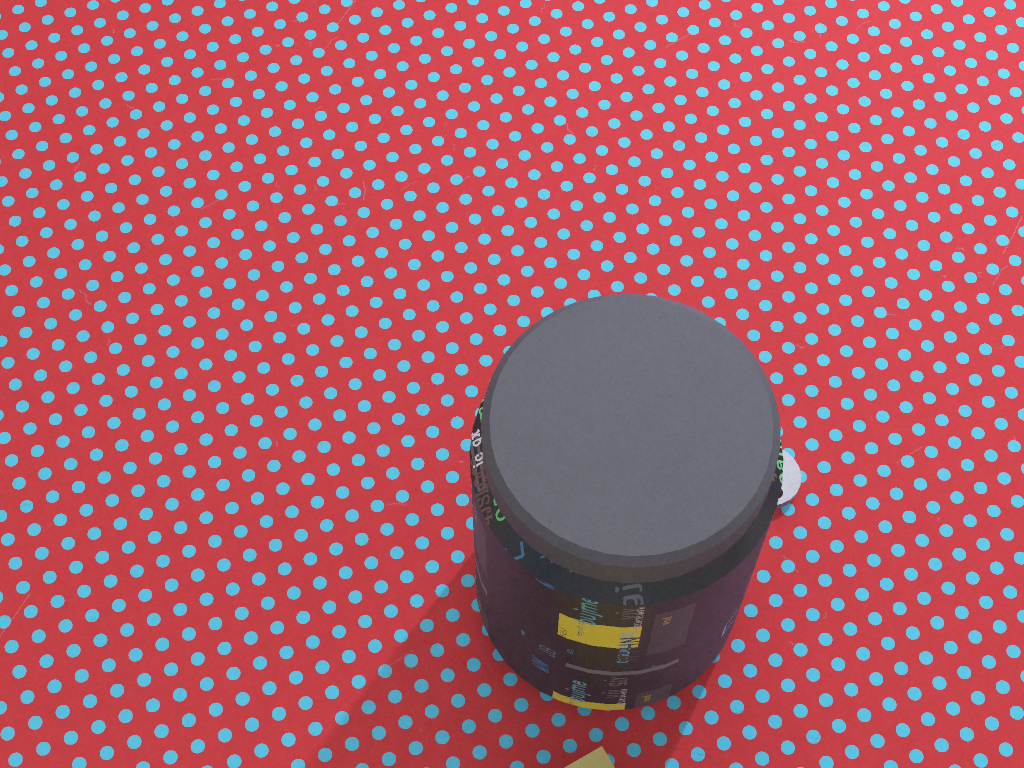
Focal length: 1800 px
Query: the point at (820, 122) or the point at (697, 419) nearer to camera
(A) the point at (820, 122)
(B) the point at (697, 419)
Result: B
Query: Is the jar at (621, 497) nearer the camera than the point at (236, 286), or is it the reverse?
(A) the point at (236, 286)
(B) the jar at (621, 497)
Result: B
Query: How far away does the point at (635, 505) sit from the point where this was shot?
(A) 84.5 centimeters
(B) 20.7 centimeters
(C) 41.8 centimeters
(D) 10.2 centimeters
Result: C
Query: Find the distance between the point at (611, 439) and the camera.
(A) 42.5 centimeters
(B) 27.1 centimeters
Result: A
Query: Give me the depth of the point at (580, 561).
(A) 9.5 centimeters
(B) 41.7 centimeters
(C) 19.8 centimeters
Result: B
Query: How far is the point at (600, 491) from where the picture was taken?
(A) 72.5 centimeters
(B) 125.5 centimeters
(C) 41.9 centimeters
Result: C
